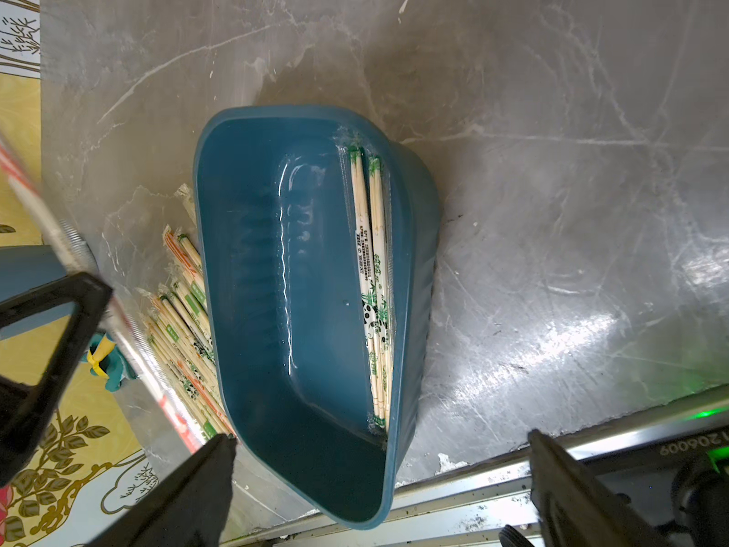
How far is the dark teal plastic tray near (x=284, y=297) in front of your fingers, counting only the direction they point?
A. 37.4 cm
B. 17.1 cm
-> B
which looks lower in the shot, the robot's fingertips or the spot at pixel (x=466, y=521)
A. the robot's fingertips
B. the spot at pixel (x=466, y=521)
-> B
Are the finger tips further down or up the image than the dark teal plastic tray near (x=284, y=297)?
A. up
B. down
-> B
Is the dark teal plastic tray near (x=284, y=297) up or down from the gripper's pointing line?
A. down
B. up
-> A
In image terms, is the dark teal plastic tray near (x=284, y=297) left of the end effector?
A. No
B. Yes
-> B
